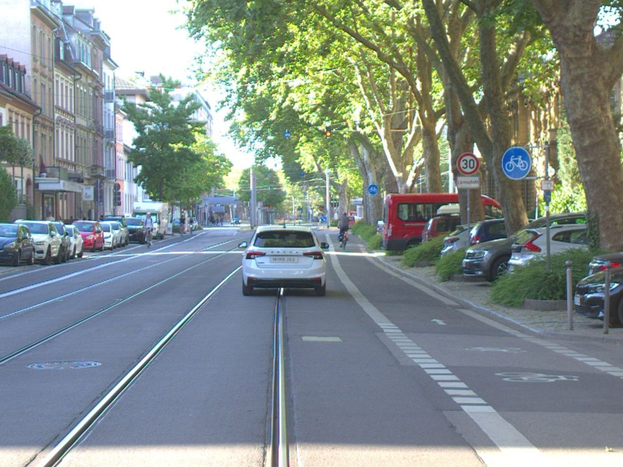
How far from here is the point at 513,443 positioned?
38.7ft

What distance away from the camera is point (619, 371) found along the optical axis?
17.9 meters

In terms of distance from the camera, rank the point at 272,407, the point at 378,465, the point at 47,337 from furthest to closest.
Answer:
the point at 47,337
the point at 272,407
the point at 378,465

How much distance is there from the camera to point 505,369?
1777cm

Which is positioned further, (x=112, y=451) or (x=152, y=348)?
(x=152, y=348)

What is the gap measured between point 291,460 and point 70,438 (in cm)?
186

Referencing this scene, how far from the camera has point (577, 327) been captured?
86.7ft

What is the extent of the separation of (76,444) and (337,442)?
1776mm

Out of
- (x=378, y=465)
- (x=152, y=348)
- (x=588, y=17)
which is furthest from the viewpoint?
(x=588, y=17)

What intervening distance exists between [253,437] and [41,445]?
59.0 inches

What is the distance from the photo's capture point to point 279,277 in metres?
33.6

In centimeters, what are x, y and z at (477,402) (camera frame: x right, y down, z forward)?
(141, 143, 1447)

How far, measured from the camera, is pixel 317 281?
33.7 m

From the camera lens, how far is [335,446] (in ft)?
37.4

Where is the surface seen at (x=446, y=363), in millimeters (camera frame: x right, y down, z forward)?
(1462, 1402, 18438)

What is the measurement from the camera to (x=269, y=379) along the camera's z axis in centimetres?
1627

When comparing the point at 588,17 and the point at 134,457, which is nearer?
the point at 134,457

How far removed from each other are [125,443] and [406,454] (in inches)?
77.7

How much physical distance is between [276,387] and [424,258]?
4101 centimetres

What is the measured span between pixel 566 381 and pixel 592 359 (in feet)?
10.1

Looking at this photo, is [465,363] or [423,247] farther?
[423,247]

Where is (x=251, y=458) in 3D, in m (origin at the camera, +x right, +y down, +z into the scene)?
(-0.39, 1.44, 10.94)

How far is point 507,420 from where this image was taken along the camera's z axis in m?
13.2
